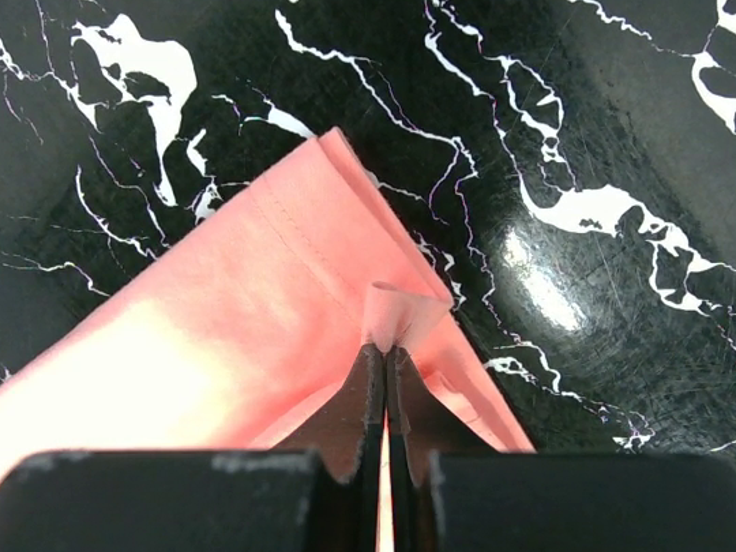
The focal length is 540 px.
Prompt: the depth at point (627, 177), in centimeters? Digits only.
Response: 15.3

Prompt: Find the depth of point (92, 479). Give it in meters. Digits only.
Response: 0.034

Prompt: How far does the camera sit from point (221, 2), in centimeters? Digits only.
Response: 15.7

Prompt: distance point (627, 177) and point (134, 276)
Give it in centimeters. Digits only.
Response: 16.2

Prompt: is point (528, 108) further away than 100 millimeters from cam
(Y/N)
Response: Y

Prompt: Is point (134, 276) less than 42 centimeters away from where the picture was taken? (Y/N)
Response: Y

